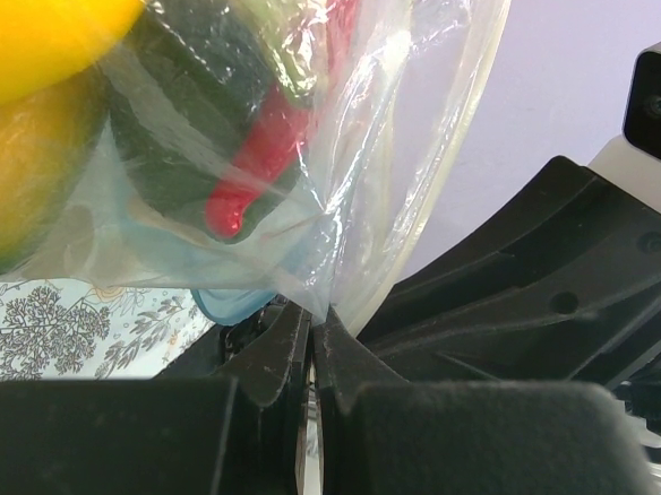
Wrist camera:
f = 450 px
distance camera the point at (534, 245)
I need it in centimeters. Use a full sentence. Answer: Measured from the camera, the point at (534, 245) is 17.1 centimeters away.
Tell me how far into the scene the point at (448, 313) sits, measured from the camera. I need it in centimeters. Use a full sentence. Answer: The point at (448, 313) has a depth from the camera of 16.0 centimeters.
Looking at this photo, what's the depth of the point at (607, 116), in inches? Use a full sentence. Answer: The camera sees the point at (607, 116) at a depth of 25.8 inches.
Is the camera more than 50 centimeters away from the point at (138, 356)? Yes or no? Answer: No.
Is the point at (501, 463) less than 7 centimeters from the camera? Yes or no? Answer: Yes.
